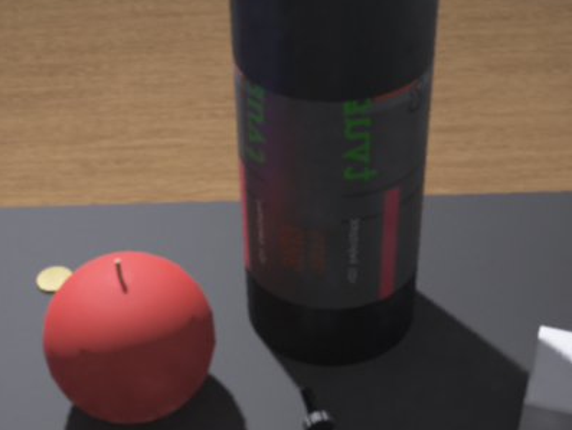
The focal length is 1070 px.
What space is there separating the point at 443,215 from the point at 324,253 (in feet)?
0.516

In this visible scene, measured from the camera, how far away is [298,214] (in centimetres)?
47.8

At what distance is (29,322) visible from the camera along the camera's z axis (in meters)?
0.564

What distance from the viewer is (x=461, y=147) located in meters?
1.743

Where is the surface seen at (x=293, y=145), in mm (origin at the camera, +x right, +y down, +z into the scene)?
(3, -29, 456)

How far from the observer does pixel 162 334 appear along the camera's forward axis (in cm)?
46.7

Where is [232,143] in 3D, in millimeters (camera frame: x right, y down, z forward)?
(-88, -117, 1768)

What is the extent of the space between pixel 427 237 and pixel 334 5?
0.229m

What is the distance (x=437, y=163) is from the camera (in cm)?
171.1

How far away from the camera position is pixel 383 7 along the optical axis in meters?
0.416

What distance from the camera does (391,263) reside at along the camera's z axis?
1.654ft

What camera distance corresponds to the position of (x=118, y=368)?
0.462m
